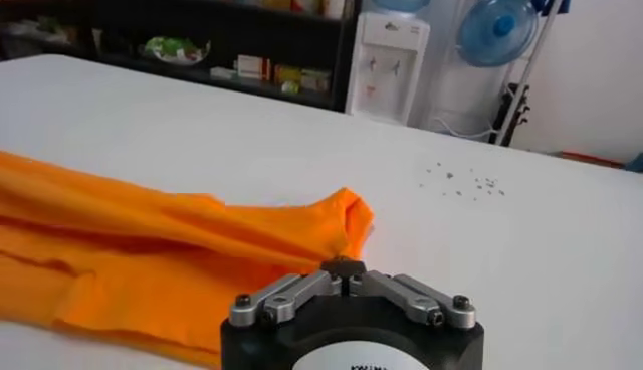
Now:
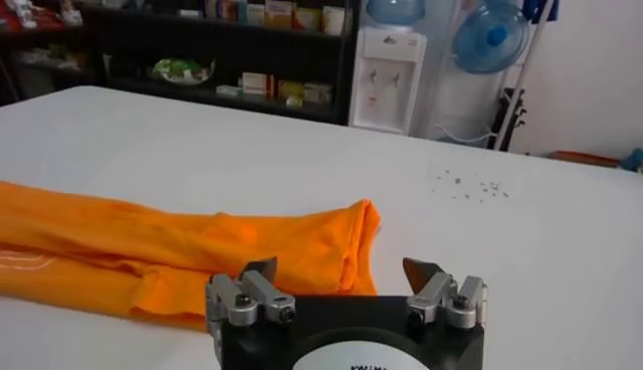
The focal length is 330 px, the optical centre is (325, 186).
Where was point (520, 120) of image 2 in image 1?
[523, 117]
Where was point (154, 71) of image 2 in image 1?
[146, 49]
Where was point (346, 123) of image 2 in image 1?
[342, 110]
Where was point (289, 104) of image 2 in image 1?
[285, 89]
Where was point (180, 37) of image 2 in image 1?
[175, 15]
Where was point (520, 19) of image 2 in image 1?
[530, 10]
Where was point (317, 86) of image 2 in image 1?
[315, 73]
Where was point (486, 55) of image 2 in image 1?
[492, 46]
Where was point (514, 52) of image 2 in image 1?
[521, 44]
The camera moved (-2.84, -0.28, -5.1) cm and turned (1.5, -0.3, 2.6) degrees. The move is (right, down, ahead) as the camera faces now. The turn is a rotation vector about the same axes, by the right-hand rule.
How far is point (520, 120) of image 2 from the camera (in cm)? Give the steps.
Match in image 1: (523, 117)
Lens distortion: small
With the camera's turn undone = (523, 117) rotated by (-1.5, 0.3, -2.6) degrees = (521, 117)
Disparity in y = 117 - 120 = -3 px, too small to triangulate
Depth by eye ≈ 172.5 cm
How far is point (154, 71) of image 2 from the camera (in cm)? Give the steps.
Match in image 1: (146, 49)
Lens distortion: small
With the camera's turn undone = (146, 49) rotated by (-1.5, 0.3, -2.6) degrees = (144, 67)
Disparity in x = 144 - 154 = -10 px
Pixels from centre = 144 - 325 = -181 px
Depth = (focal length * move right - pixels from centre * move ahead) / disparity = (330 * (-2.84) - (-181) * (-5.1)) / (-10) = (-937.2 - 923.1) / (-10) = -1860.3 / (-10) = 186.0 cm
